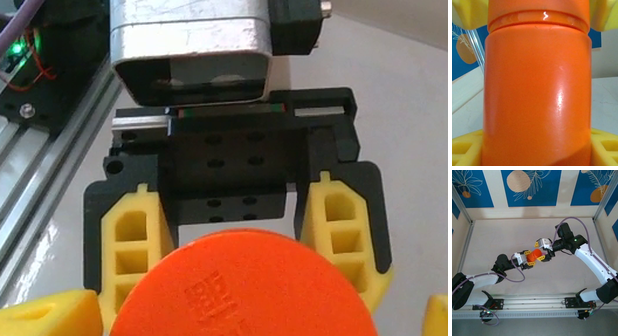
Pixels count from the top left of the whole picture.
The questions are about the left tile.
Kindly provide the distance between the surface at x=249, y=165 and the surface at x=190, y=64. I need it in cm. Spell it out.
Eight centimetres

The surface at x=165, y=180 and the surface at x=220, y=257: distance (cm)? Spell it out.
Ten centimetres

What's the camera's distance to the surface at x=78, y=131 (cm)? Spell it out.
Forty-six centimetres

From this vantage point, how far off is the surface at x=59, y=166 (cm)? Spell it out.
Forty-four centimetres

